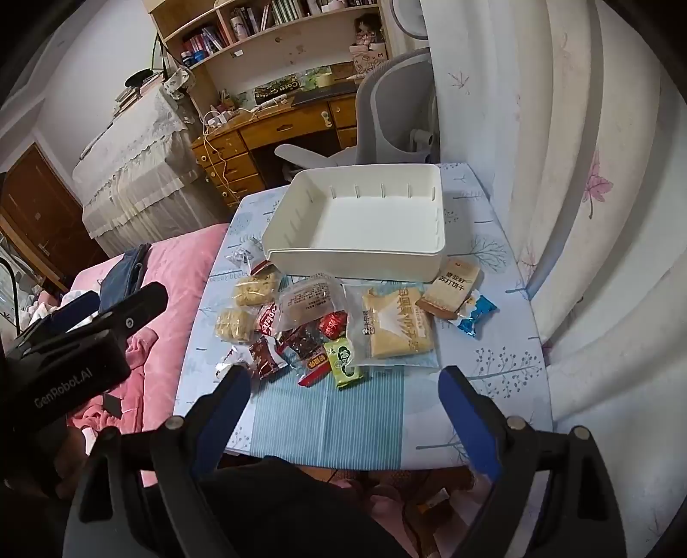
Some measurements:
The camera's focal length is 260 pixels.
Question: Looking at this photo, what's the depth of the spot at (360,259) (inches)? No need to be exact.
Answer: around 16 in

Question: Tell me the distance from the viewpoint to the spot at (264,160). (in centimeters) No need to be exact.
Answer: around 139 cm

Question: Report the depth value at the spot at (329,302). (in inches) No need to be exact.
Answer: around 16 in

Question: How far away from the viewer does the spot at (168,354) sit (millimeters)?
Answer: around 649 mm

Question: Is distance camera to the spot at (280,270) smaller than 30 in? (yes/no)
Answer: yes

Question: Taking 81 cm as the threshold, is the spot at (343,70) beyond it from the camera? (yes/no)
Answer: yes

